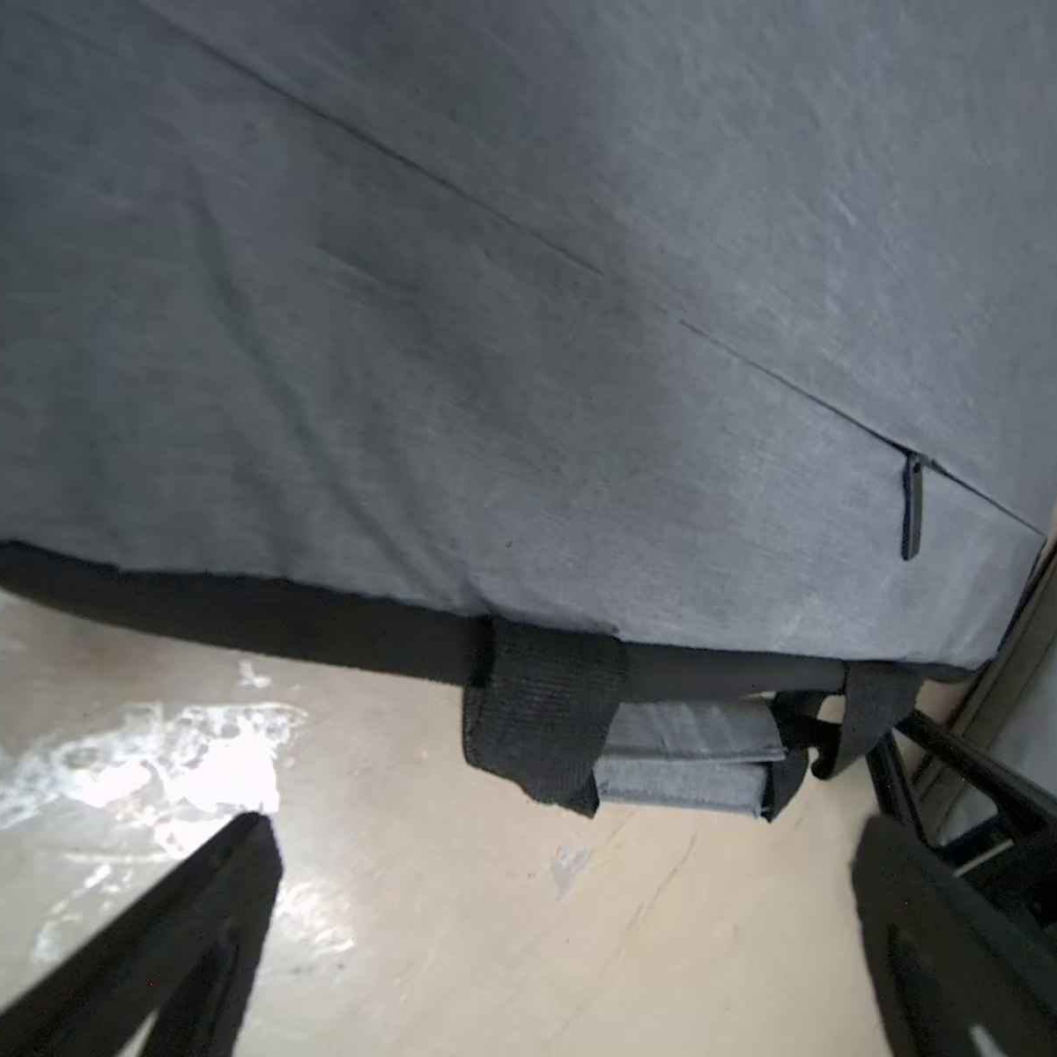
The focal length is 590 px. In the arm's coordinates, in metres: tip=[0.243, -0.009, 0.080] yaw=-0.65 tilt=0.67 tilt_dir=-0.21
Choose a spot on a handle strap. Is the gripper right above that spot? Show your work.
Handle strap: at (540, 724)
Going straight down, the gripper lands at: (480, 745)
Offset right in the picture ≈ 0.012 m
Offset up in the picture ≈ 0.002 m
Picture right, in the arm's axes = (cos(yaw), sin(yaw)) = (cos(-0.65), sin(-0.65)) = (0.796, -0.605)
Picture up, in the arm's axes = (-sin(yaw), cos(yaw)) = (0.605, 0.796)
Move = offset right · picture right + offset up · picture up = 0.012 · (0.796, -0.605) + 0.002 · (0.605, 0.796) = (0.011, -0.006) m
Target = tip + move = (0.243, -0.009) + (0.011, -0.006) = (0.254, -0.015) m
Distance to move = √(0.011² + (-0.006)²) = 0.013 m
Lined up (within 0.02 m)? 0.013 < 0.02, so yes
